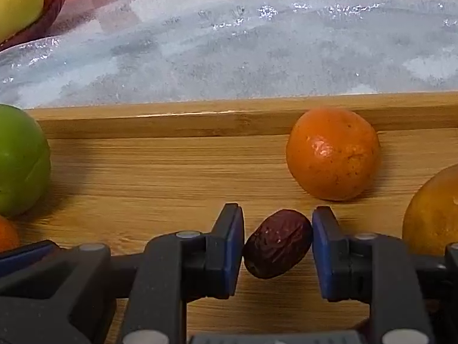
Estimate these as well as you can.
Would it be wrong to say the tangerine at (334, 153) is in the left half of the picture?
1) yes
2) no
1)
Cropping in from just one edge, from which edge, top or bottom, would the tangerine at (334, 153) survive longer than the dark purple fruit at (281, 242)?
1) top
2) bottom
2)
